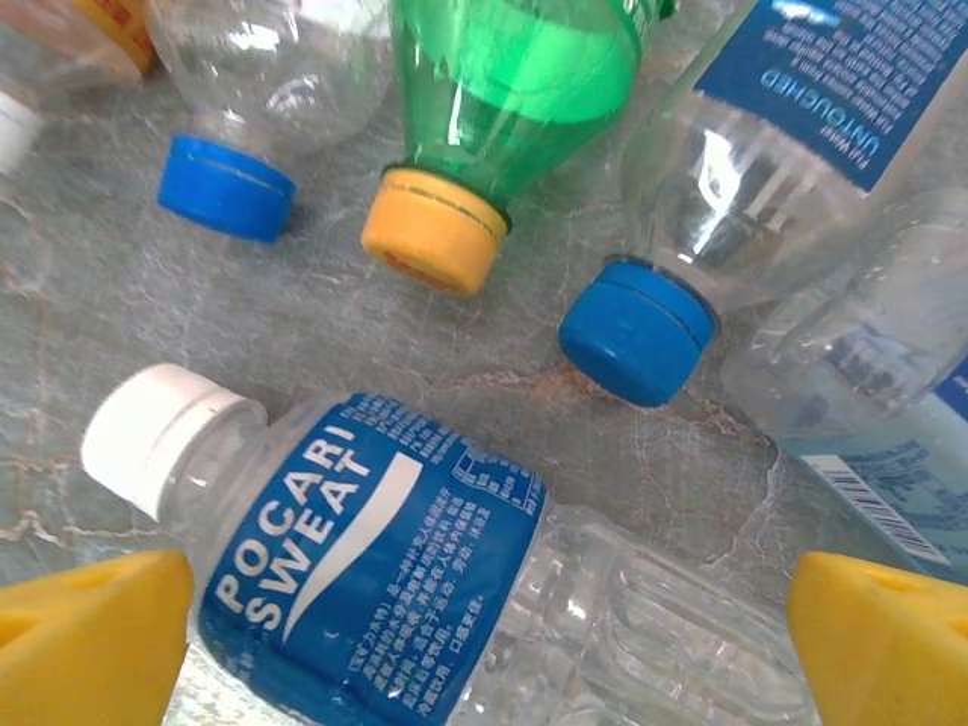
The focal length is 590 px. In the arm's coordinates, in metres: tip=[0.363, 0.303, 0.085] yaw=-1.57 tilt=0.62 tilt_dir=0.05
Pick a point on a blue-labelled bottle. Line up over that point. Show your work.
Blue-labelled bottle: pixel (784, 136)
Where the gripper would land: (493, 573)
Gap right in the picture: about 0.056 m
Gap up in the picture: about 0.080 m
Picture right, in the arm's axes = (cos(yaw), sin(yaw)) = (cos(-1.57), sin(-1.57)) = (0.001, -1.000)
Picture up, in the arm's axes = (-sin(yaw), cos(yaw)) = (1.000, 0.001)
Move = gap right * picture right + gap up * picture up = 0.056 * (0.001, -1.000) + 0.080 * (1.000, 0.001) = (0.080, -0.056) m
Goal = tip + move = (0.363, 0.303) + (0.080, -0.056) = (0.443, 0.247) m
Length of the move = sqrt(0.080^2 + (-0.056)^2) = 0.098 m
Lined up already (within 0.02 m)? 0.098 >= 0.02, so no
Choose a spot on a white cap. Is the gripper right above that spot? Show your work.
White cap: pixel (145, 424)
Where the gripper would land: (493, 573)
Gap right in the picture: about -0.070 m
Gap up in the picture: about 0.025 m
Picture right, in the arm's axes = (cos(yaw), sin(yaw)) = (cos(-1.57), sin(-1.57)) = (0.001, -1.000)
Picture up, in the arm's axes = (-sin(yaw), cos(yaw)) = (1.000, 0.001)
Move = gap right * picture right + gap up * picture up = -0.070 * (0.001, -1.000) + 0.025 * (1.000, 0.001) = (0.025, 0.070) m
Goal = tip + move = (0.363, 0.303) + (0.025, 0.070) = (0.388, 0.373) m
Length of the move = sqrt(0.025^2 + 0.070^2) = 0.074 m
Lined up (within 0.02 m)? 0.074 >= 0.02, so no
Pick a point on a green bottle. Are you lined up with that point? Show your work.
Green bottle: pixel (508, 82)
Where the gripper would land: (493, 573)
Gap right in the picture: about 0.003 m
Gap up in the picture: about 0.097 m
Picture right, in the arm's axes = (cos(yaw), sin(yaw)) = (cos(-1.57), sin(-1.57)) = (0.001, -1.000)
Picture up, in the arm's axes = (-sin(yaw), cos(yaw)) = (1.000, 0.001)
Move = gap right * picture right + gap up * picture up = 0.003 * (0.001, -1.000) + 0.097 * (1.000, 0.001) = (0.097, -0.003) m
Goal = tip + move = (0.363, 0.303) + (0.097, -0.003) = (0.460, 0.300) m
Length of the move = sqrt(0.097^2 + (-0.003)^2) = 0.097 m
Lined up (within 0.02 m)? 0.097 >= 0.02, so no
